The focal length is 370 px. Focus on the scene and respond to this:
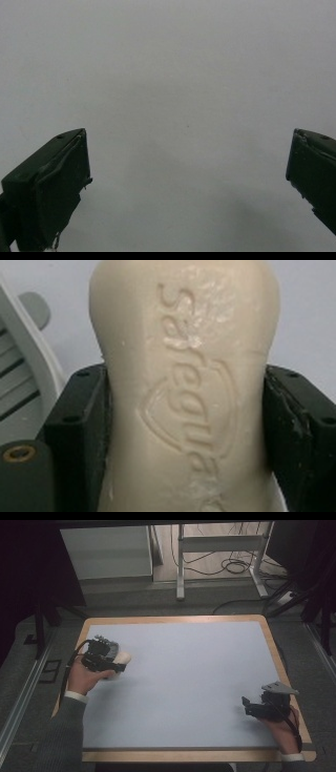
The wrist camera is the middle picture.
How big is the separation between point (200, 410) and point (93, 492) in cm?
2.8

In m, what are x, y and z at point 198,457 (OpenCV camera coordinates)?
(0.006, 0.015, 0.076)

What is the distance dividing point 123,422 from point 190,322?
0.084 ft

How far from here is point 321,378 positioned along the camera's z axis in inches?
8.70

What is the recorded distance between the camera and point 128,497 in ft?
0.248

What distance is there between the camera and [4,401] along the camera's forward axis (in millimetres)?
156

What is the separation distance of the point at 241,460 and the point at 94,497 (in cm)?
3.2

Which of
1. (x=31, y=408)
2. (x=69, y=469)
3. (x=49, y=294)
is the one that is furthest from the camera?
(x=49, y=294)

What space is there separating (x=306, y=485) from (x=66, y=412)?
0.051 m

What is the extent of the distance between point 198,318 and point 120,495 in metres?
0.041

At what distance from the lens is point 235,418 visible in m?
0.079

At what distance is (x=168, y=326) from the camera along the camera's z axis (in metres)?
0.078

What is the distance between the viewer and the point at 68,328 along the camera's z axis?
208 millimetres

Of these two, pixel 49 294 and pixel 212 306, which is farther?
pixel 49 294

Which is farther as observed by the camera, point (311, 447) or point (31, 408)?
point (31, 408)

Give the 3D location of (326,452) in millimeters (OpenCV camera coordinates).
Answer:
(31, 13, 70)

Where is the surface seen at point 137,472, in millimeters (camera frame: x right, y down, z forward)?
(-7, 18, 76)

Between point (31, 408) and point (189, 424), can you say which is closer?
point (189, 424)

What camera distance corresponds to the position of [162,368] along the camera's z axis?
7.8 centimetres

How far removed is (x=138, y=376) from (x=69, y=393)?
17mm

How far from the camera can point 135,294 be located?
0.257 feet

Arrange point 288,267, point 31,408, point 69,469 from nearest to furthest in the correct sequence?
point 69,469
point 31,408
point 288,267

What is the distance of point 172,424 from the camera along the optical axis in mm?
77
